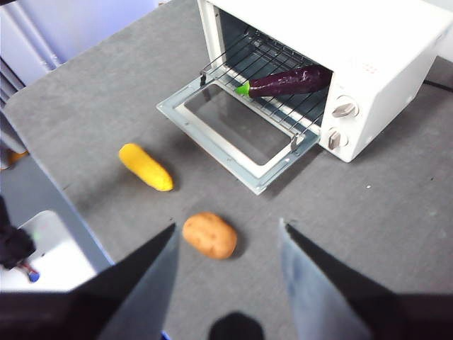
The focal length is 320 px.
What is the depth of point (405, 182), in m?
0.558
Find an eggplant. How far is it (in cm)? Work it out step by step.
Pixel: (307, 79)
Edges: (281, 72), (286, 94)
Span in pixels = sqrt((286 - 281)**2 + (94 - 72)**2) = 23 px
Physical span ~ 3.7 cm
Distance from the camera = focal length * physical span / span in pixels = 320 * 3.7 / 23 = 51.5 cm
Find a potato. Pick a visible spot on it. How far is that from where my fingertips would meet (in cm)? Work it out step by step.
Where the fingertips would meet: at (231, 230), depth ~ 13.4 cm
Potato: at (207, 231), depth ~ 48.9 cm
Ahead = object depth - fingertip depth = 48.9 - 13.4 = 35.5 cm
Right of the fingertips ~ -3.8 cm
Down from the fingertips ~ 7.1 cm
Distance = sqrt(ahead**2 + right**2 + down**2) = sqrt(35.5**2 + (-3.8)**2 + 7.1**2) = 36.4 cm
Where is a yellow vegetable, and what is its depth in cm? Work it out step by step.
Pixel: (137, 161)
Edges: (138, 177), (154, 160)
Span in pixels = sqrt((154 - 138)**2 + (177 - 160)**2) = 23 px
Physical span ~ 4.1 cm
Distance from the camera = focal length * physical span / span in pixels = 320 * 4.1 / 23 = 57.0 cm
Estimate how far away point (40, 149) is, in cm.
66.0
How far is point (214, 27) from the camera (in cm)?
59.2
